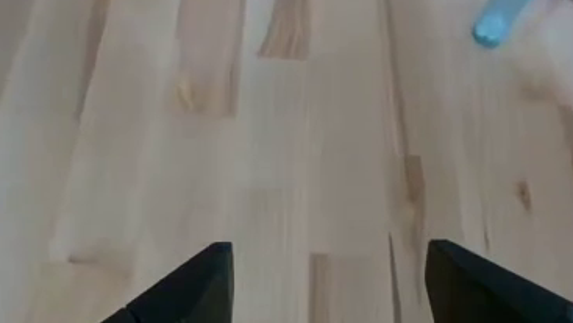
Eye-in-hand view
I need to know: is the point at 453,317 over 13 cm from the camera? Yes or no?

no

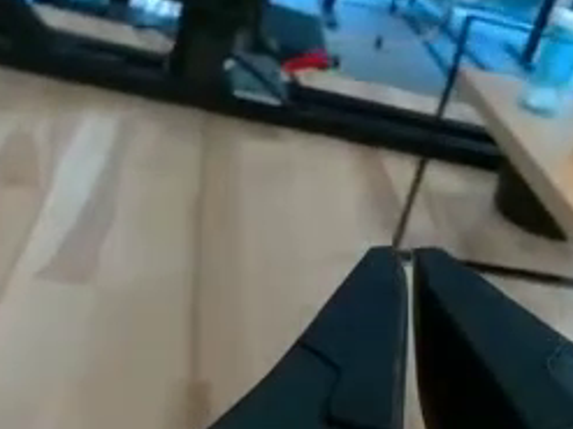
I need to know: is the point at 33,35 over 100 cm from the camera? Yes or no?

no

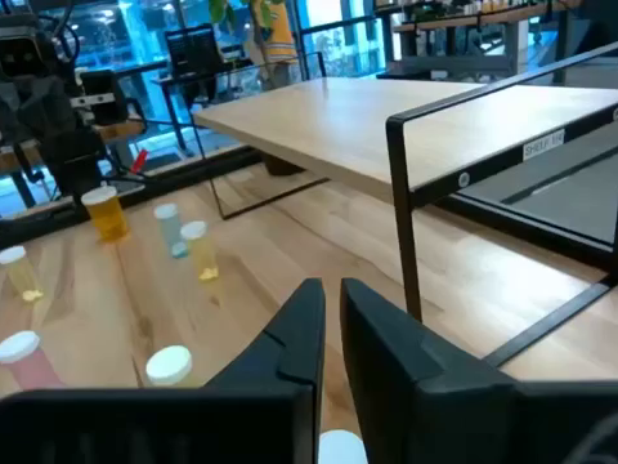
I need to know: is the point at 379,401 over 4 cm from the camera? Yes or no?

yes

